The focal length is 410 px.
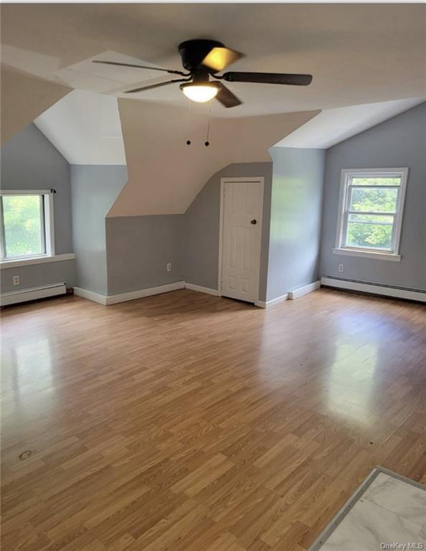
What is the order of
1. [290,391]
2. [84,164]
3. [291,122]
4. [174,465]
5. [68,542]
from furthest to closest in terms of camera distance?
[84,164], [291,122], [290,391], [174,465], [68,542]

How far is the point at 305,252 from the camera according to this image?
252 inches

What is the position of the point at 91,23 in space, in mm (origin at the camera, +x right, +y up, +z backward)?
(-641, 1329, -2174)

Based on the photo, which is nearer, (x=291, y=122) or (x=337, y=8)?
(x=337, y=8)

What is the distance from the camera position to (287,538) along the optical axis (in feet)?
6.60

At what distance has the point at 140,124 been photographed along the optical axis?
4.36 meters

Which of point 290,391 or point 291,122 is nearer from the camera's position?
point 290,391

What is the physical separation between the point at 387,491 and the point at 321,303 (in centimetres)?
378

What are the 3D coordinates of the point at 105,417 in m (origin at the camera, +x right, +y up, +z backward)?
(-0.78, -1.03, -3.00)

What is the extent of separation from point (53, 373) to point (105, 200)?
2520mm

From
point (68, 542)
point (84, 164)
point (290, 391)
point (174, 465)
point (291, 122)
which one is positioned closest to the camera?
point (68, 542)

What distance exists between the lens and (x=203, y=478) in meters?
2.41

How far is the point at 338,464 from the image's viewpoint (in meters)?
2.55

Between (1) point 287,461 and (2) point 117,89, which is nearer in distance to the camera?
(1) point 287,461

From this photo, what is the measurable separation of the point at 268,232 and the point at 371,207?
1.89m

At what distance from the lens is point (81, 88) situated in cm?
356

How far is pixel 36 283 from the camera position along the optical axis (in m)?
5.70

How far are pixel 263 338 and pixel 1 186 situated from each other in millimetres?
3743

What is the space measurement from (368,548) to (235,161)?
187 inches

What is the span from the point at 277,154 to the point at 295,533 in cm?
442

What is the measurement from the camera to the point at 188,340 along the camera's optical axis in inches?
177

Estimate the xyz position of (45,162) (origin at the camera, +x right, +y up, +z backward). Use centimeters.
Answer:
(-225, 152, -555)

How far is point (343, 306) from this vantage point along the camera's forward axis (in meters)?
5.86
